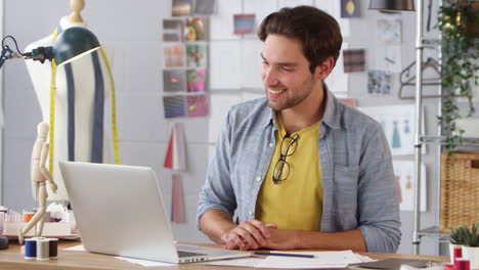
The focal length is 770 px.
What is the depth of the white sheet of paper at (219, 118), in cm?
437.9
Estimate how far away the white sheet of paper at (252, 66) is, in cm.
432.8
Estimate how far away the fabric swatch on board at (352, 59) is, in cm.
411.3
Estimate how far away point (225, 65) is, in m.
4.369
